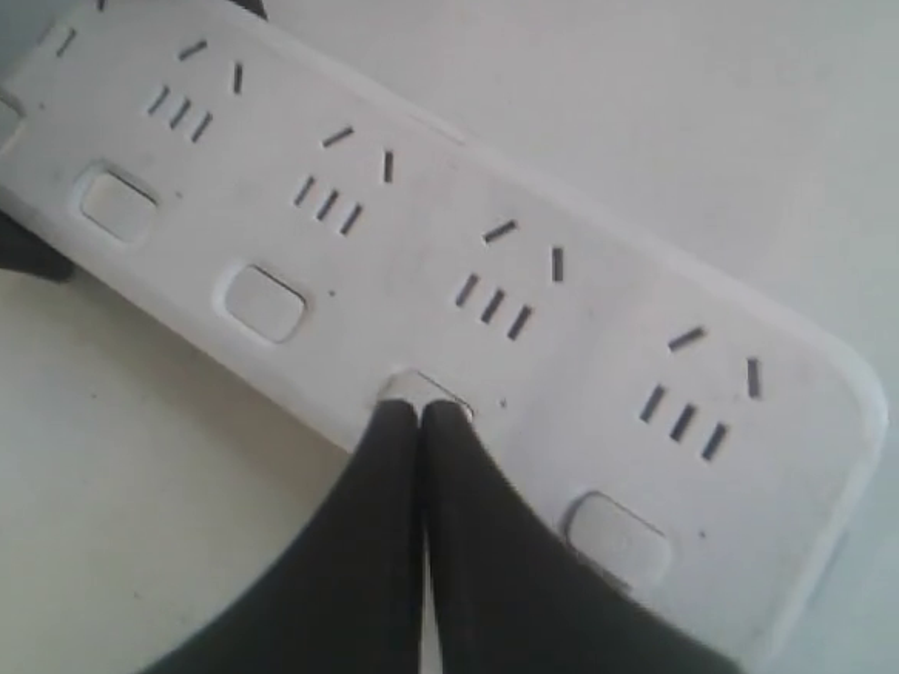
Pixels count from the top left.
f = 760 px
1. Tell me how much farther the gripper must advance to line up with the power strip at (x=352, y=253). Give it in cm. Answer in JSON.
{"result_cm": 4.3}
